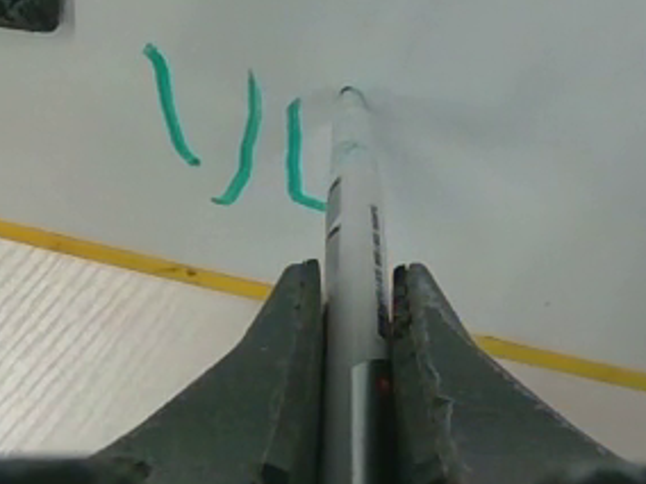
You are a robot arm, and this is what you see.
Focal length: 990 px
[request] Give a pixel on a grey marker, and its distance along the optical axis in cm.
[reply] [344, 228], 15.2 cm
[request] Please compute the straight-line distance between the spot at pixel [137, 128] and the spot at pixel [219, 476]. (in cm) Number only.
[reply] 16.0
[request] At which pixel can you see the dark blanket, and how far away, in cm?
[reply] No dark blanket in this image
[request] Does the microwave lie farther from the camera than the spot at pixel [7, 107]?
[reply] Not visible
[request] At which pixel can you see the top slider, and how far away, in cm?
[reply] No top slider in view
